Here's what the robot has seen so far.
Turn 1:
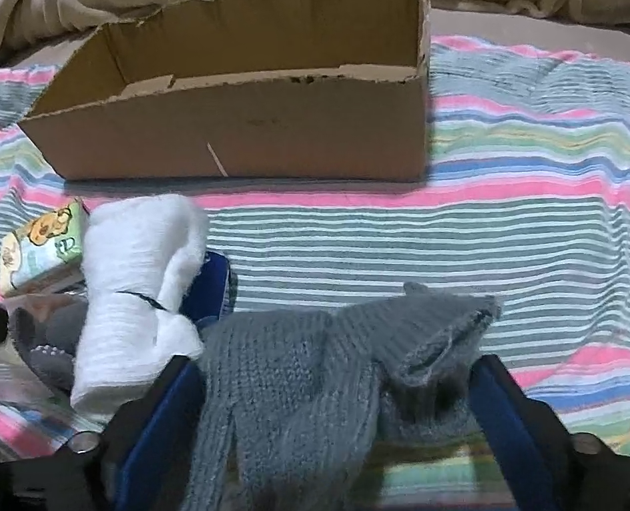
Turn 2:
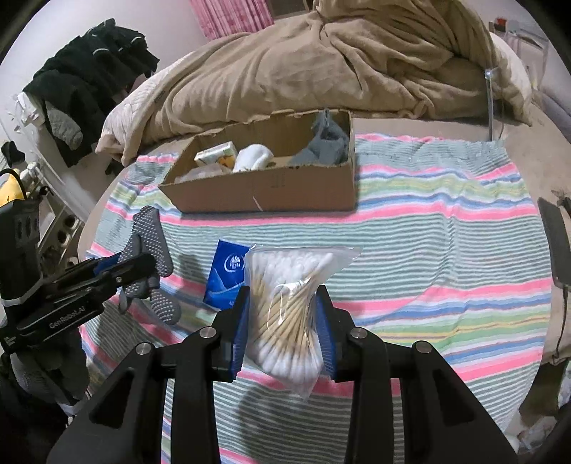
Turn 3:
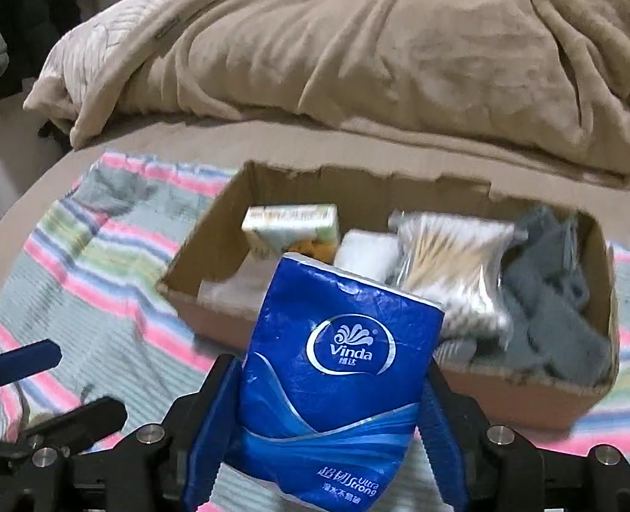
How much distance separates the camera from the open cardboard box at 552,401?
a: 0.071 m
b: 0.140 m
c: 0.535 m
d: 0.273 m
b
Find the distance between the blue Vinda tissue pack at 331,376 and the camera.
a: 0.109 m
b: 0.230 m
a
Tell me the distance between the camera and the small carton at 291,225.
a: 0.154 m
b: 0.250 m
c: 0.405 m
b
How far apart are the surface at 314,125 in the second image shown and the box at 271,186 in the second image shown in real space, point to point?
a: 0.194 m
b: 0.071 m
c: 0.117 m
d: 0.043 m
c
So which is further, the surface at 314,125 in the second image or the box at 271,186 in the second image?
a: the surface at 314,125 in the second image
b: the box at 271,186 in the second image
a
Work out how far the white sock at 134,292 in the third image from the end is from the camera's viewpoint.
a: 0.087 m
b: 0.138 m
b
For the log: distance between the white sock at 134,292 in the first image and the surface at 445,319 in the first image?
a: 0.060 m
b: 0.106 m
b
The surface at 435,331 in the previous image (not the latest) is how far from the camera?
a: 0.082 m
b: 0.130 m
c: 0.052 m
b
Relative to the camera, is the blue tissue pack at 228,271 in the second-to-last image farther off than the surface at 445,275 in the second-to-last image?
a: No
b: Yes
b
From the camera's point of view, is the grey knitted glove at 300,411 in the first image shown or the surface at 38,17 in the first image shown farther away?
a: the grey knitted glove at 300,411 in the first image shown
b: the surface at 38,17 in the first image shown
b
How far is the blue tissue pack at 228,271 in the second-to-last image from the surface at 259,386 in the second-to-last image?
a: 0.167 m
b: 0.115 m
b
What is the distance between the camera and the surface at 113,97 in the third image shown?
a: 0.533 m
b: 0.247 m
a
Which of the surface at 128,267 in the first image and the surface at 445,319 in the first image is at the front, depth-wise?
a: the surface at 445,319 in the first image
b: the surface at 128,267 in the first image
a
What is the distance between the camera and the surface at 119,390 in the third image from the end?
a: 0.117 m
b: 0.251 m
a
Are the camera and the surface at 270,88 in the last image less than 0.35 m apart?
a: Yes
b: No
b
